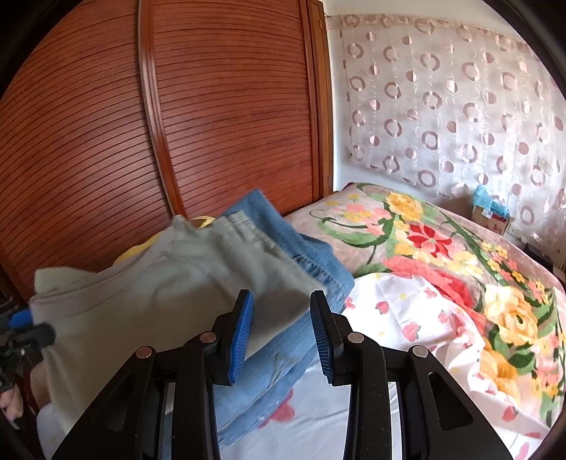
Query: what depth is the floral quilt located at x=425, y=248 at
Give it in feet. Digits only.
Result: 2.2
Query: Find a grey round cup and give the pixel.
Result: no grey round cup in view
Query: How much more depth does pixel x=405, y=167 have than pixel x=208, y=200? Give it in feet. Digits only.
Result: 2.3
